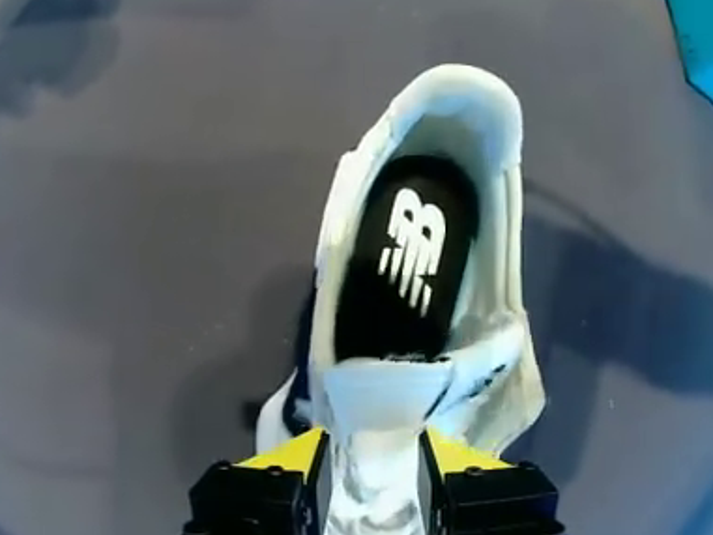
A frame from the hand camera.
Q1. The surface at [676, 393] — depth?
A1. 23.7 cm

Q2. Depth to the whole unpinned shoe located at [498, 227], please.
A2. 14.7 cm

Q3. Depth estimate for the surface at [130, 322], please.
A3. 21.3 cm

